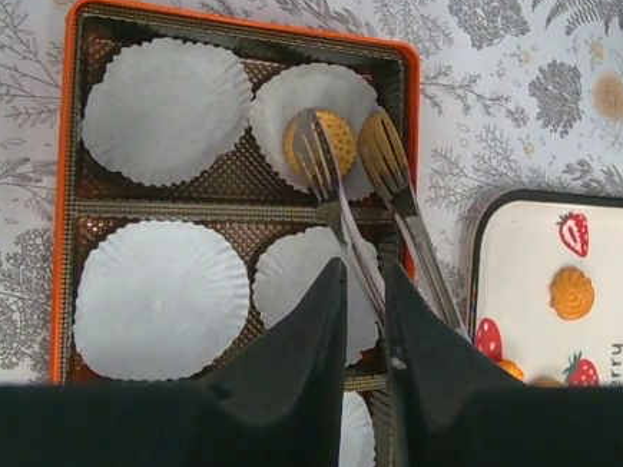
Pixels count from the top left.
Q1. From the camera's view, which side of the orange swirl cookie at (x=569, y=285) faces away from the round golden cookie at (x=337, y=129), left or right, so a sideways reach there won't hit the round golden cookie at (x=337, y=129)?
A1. Right.

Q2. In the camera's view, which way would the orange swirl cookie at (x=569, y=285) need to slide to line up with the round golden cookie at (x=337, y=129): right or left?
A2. Left.

